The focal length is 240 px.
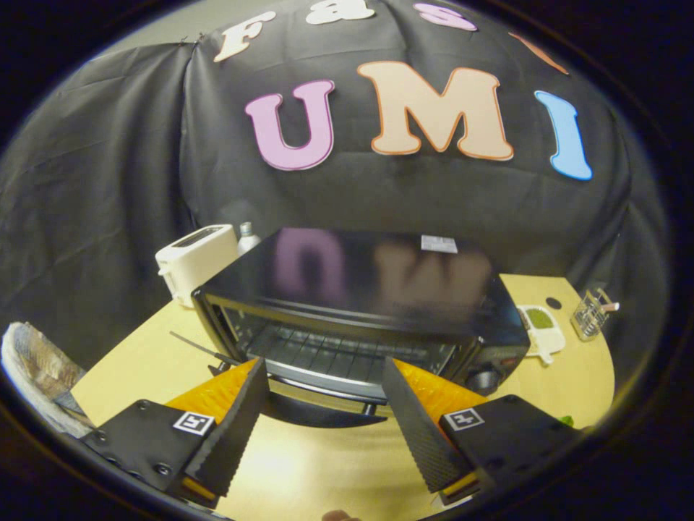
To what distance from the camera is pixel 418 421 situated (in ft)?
0.242

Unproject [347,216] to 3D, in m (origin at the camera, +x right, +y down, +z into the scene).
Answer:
(0.002, -0.141, 0.657)

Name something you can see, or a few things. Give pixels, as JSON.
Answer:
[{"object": "green scrap", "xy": [565, 420]}]

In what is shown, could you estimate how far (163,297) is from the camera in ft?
2.022

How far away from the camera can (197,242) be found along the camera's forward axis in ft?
1.464

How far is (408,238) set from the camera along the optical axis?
311mm

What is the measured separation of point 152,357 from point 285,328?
0.306 m

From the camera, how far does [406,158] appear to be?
0.520m

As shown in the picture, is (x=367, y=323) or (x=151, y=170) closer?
(x=367, y=323)

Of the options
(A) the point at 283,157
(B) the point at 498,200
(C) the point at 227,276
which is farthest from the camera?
(A) the point at 283,157

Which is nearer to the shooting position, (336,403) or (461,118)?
(336,403)

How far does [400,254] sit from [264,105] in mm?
653

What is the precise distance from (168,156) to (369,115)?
2.191 ft

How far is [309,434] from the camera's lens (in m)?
0.218

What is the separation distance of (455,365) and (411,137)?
1.788 ft

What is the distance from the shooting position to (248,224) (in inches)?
19.65

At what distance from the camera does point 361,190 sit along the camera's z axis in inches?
23.77

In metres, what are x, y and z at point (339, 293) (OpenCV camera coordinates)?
(-0.006, 0.032, 0.202)
